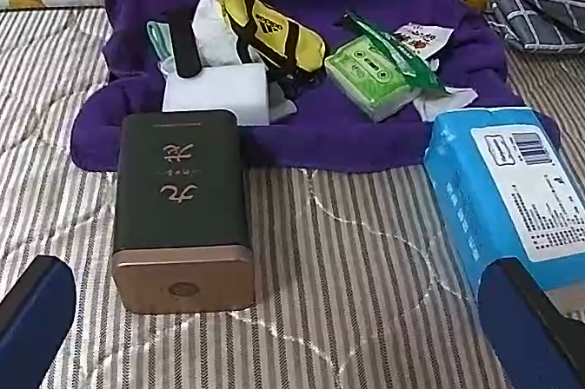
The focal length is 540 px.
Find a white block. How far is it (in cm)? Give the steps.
Pixel: (217, 90)
Endpoints: (163, 101), (266, 93)
Apparent span = √((266 - 163)² + (101 - 93)²) = 103 px
Physical span ≈ 8.0 cm
Depth = focal length · physical span / apparent span = 540 · 8.0 / 103 = 41.9 cm
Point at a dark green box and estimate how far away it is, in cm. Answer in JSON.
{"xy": [182, 199], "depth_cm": 30.7}
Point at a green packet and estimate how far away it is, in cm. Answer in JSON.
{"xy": [374, 73], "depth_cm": 44.0}
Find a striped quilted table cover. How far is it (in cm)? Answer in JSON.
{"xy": [287, 381], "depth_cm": 29.3}
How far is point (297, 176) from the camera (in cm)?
40.7
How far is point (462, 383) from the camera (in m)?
0.294
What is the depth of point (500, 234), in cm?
30.4
